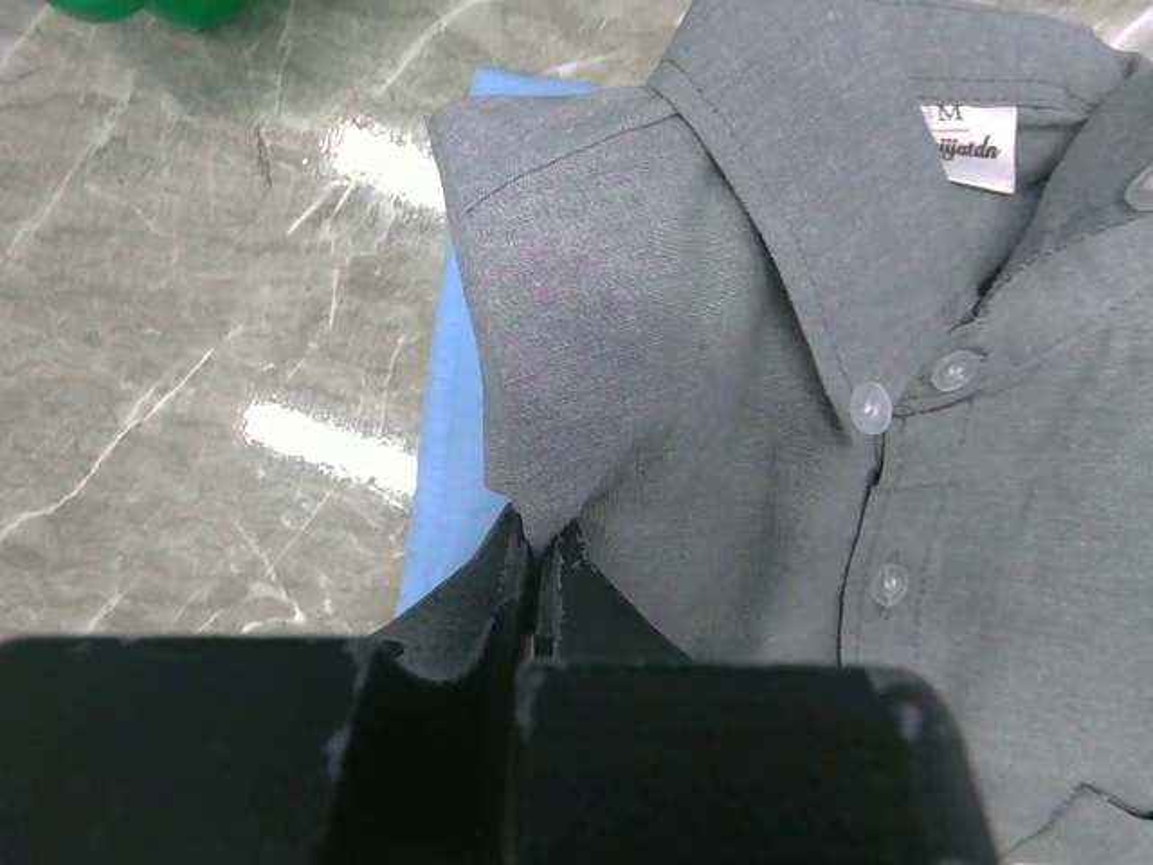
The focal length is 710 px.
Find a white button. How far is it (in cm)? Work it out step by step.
Location: (871, 406)
Opposite edges: (871, 382), (871, 435)
Apparent span = 435 - 382 = 53 px
Physical span ~ 1.2 cm
Depth = focal length * physical span / apparent span = 710 * 1.2 / 53 = 16.1 cm
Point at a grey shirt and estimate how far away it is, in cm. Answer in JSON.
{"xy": [726, 262], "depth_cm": 14.6}
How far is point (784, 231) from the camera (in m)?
0.15
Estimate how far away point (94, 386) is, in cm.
24.5
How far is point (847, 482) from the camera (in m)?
0.18
